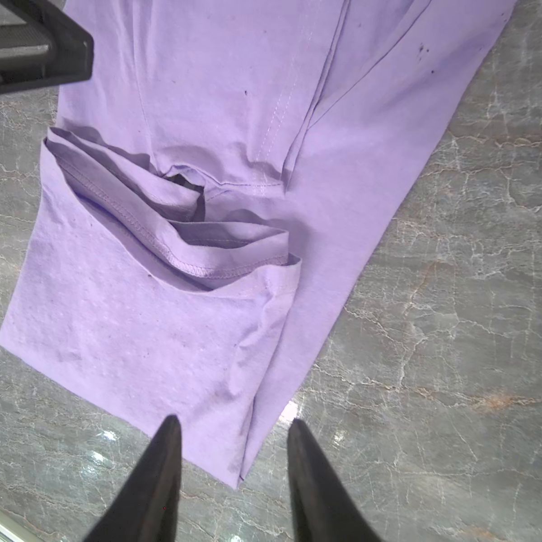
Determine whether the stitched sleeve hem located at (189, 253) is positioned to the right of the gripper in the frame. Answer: no
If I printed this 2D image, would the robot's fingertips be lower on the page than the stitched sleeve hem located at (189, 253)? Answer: Yes.
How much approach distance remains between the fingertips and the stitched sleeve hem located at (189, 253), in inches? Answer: About 6.0 inches, forward only.
